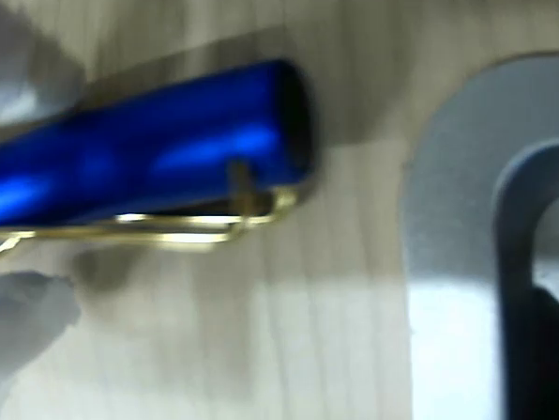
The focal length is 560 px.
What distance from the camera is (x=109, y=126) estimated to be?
0.164 feet

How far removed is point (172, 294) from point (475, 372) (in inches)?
1.24

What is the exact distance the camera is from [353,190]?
5.0 cm

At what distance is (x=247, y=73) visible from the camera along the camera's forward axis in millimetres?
46

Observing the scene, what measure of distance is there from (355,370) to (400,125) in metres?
0.02

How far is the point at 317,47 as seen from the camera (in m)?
0.05

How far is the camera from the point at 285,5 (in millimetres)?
52

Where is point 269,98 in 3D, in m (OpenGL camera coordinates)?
(-0.001, 0.009, -0.045)

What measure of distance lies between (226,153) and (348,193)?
0.01 m

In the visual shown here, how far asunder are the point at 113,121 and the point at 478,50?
0.03 metres

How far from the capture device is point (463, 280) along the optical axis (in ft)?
0.14

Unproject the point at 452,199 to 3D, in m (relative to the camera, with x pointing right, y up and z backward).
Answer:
(0.014, 0.001, -0.042)

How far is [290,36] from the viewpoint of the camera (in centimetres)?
5.2

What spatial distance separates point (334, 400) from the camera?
2.00 inches

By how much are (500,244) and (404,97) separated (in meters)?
0.02

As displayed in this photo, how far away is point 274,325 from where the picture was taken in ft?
0.17

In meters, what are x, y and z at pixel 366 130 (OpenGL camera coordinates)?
(0.008, 0.007, -0.050)
